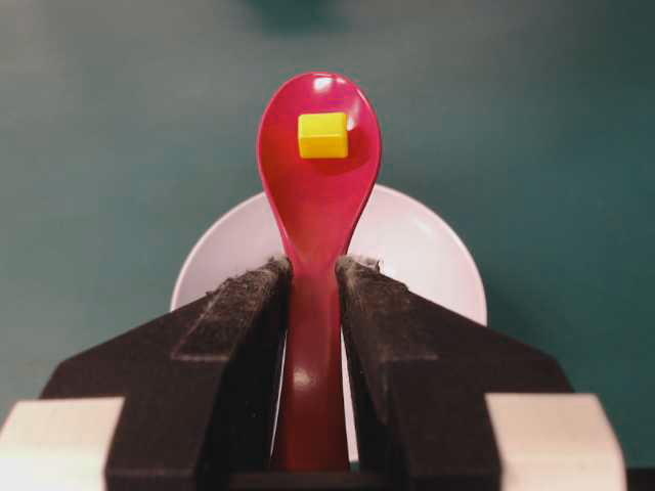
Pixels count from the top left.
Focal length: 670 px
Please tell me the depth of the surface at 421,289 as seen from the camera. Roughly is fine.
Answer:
Estimated at 36cm.
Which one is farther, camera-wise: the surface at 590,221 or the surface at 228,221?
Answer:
The surface at 590,221 is deeper.
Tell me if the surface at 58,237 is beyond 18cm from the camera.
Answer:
yep
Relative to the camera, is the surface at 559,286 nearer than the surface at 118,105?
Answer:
yep
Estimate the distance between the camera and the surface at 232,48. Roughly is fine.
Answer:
Close to 53cm.
